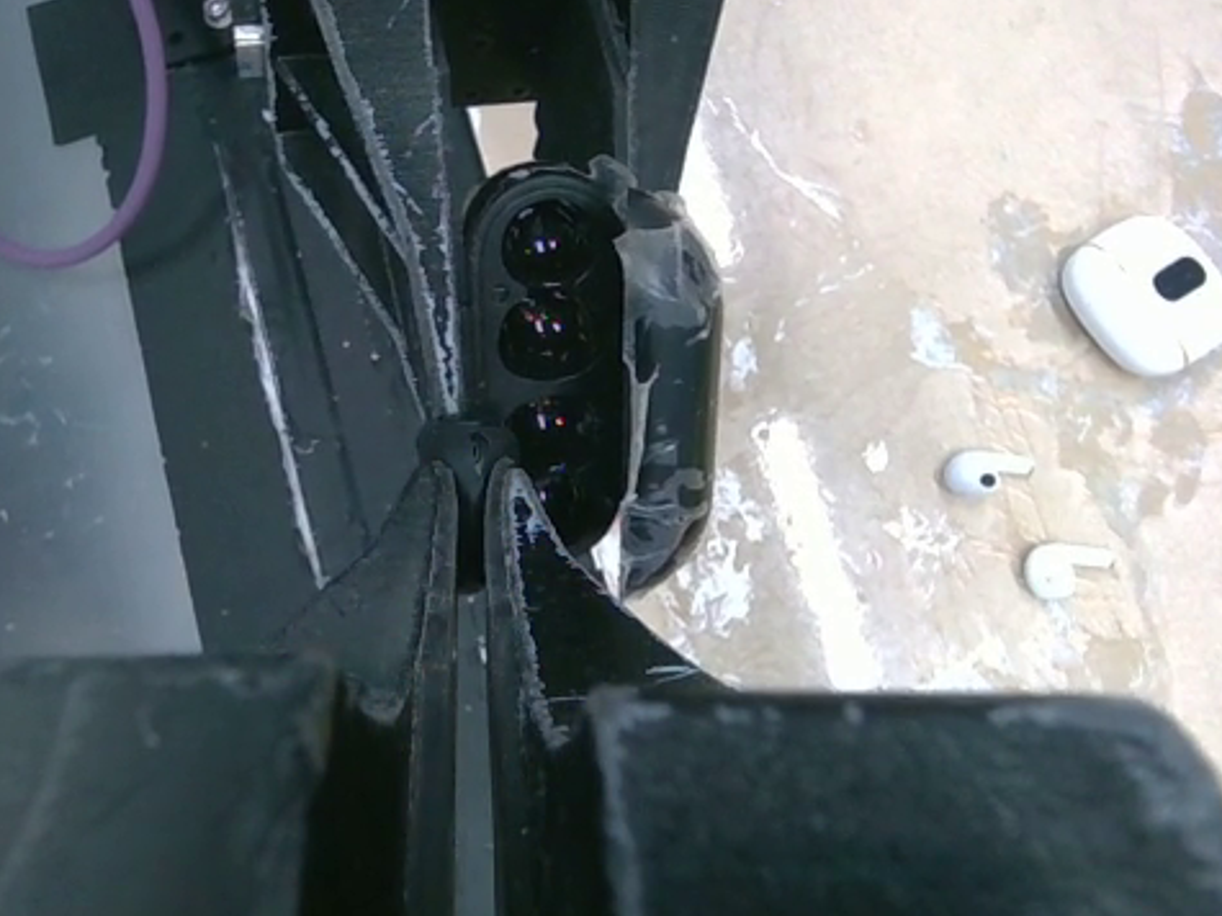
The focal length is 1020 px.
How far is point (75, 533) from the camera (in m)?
0.387
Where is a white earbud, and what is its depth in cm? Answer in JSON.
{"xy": [973, 472], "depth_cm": 34.8}
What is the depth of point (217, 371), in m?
0.392
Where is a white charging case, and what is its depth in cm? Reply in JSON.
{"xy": [1146, 292], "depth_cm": 34.4}
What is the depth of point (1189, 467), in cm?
35.5
